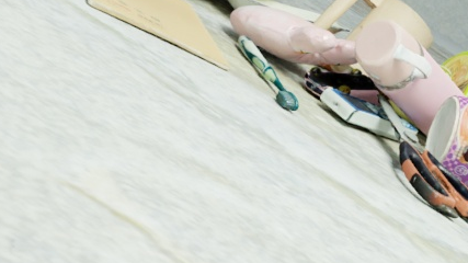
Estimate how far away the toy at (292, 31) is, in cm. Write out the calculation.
Edge pixels: (231, 13), (353, 63)
Physical size ≈ 14.8 cm
Size in pixels = √((353 - 231)² + (63 - 13)²) = 132 px
Focal length ≈ 1010 px
Distance from the camera = focal length × physical size / size in pixels = 1010 × 14.8 / 132 = 113.2 cm
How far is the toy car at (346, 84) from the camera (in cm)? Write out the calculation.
Edge pixels: (304, 76), (378, 89)
Physical size ≈ 8.4 cm
Size in pixels = √((378 - 304)² + (89 - 76)²) = 75 px
Distance from the camera = focal length × physical size / size in pixels = 1010 × 8.4 / 75 = 113.1 cm
